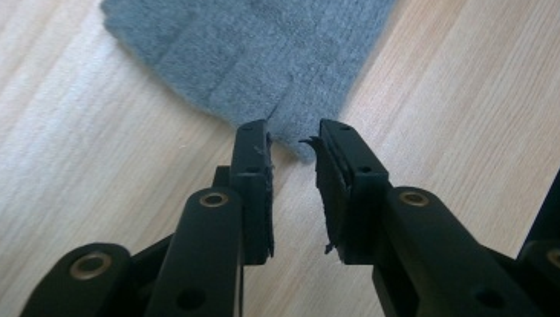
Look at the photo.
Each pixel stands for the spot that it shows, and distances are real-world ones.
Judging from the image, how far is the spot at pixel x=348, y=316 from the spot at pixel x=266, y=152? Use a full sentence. Measured in 3D, the distance from the spot at pixel x=348, y=316 to the spot at pixel x=266, y=152 is 0.087 m.
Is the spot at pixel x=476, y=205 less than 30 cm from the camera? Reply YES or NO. YES
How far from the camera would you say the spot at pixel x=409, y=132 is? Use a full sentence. Seen from the camera, the spot at pixel x=409, y=132 lies at a depth of 0.148 m.
